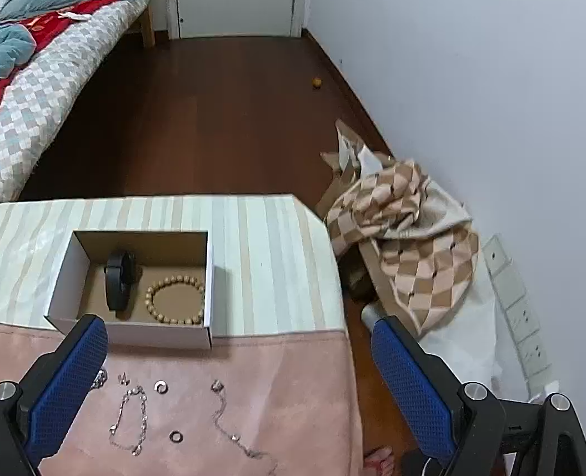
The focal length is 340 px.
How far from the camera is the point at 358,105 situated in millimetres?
1476

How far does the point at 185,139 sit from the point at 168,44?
113.7 centimetres

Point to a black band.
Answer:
[119, 277]

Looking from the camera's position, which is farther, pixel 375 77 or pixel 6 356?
pixel 375 77

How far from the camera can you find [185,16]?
1.841 meters

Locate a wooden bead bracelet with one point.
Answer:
[178, 300]

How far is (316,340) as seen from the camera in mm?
388

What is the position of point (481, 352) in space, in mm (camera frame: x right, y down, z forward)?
(429, 254, 650)

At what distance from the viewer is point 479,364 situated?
0.626 meters

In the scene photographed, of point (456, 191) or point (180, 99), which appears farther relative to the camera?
point (180, 99)

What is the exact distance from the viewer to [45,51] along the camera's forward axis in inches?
29.54

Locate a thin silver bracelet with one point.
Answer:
(130, 424)

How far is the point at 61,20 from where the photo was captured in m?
0.901

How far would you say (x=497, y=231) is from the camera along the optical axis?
73.4 cm

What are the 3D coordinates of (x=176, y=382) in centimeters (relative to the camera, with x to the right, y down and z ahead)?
(-12.0, 15.9, 33.2)

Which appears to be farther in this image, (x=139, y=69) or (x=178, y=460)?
(x=139, y=69)

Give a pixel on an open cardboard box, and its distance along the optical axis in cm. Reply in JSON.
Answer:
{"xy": [64, 285], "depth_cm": 32.3}

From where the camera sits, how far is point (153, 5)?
5.618ft

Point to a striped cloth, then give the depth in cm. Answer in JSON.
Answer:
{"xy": [268, 268], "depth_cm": 43.9}

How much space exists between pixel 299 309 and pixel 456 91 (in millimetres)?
775

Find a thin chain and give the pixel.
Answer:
[235, 437]

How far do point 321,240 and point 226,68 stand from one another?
63.09 inches

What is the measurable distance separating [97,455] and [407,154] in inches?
46.47
